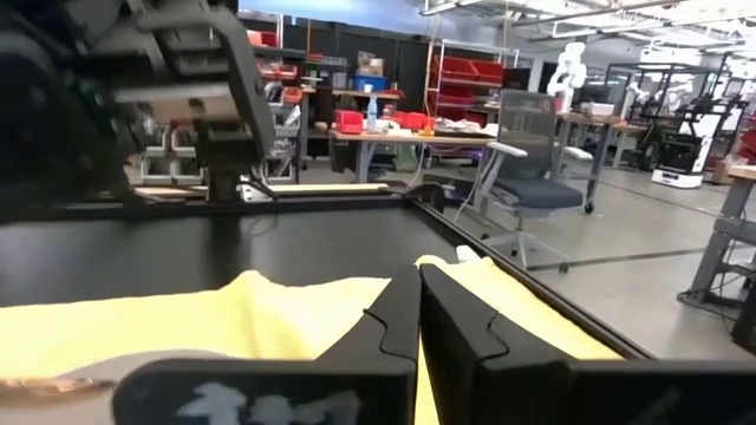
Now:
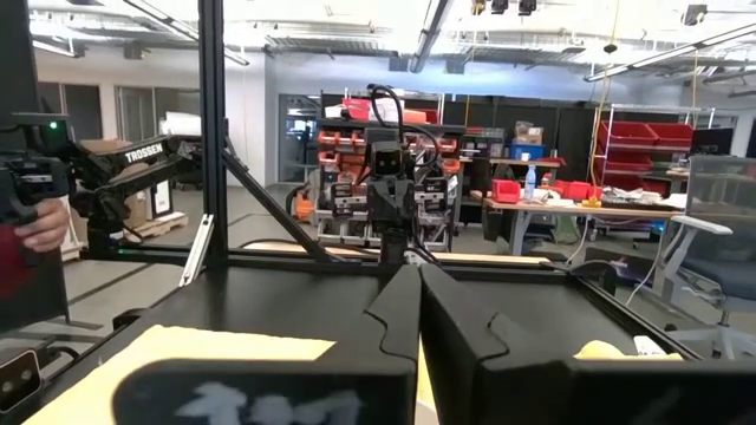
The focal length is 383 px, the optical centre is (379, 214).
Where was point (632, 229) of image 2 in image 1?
[459, 156]
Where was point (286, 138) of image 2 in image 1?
hidden
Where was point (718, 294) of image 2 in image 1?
[517, 205]
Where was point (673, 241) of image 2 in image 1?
[488, 164]
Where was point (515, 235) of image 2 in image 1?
[360, 166]
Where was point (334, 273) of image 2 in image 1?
[155, 217]
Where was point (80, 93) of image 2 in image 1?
out of view
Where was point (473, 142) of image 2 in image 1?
[315, 70]
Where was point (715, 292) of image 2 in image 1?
[515, 204]
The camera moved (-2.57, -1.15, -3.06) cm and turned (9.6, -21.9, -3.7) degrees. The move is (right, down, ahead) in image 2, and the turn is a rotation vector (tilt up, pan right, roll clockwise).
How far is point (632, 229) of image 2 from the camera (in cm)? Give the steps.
Match in image 1: (459, 156)
Lens distortion: small
With the camera's turn undone = (459, 156) rotated by (-9.6, 21.9, 3.7) degrees = (635, 228)
Shift in x = 635 - 632 = 3 px, too small to triangulate
Depth by eye ≈ 341.2 cm
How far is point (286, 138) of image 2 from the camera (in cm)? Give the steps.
Match in image 1: hidden, so can't triangulate
Depth by eye ≈ 510.1 cm
